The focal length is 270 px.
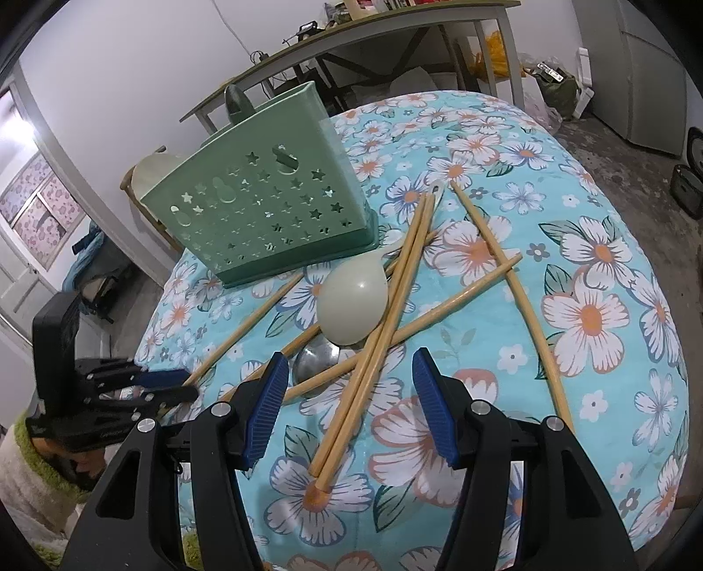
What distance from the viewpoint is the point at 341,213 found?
0.207 metres

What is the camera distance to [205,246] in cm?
24.0

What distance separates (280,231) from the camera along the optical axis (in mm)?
223

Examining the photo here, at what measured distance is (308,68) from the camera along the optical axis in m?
1.290

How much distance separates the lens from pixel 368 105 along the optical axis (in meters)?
0.420

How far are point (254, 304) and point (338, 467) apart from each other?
0.161 m

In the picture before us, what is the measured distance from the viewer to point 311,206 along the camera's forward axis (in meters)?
0.203

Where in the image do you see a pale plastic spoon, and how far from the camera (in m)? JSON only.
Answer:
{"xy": [354, 303], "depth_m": 0.160}

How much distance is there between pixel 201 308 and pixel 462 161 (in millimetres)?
331

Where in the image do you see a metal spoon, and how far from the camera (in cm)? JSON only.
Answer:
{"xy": [316, 362], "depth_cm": 18.0}

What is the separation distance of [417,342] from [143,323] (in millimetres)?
1819

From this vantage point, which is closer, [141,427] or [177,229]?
[141,427]

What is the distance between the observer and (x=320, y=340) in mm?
188

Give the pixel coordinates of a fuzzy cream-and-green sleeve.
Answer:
(30, 474)

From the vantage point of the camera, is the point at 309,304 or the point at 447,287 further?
the point at 309,304

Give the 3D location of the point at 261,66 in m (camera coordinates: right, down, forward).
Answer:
(-0.268, -0.689, 0.585)

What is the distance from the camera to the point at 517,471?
0.093 meters

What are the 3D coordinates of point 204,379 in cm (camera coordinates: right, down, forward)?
(-13.0, 8.1, 20.9)

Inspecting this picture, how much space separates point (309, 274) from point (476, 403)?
18.0cm

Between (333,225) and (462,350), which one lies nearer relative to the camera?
(462,350)
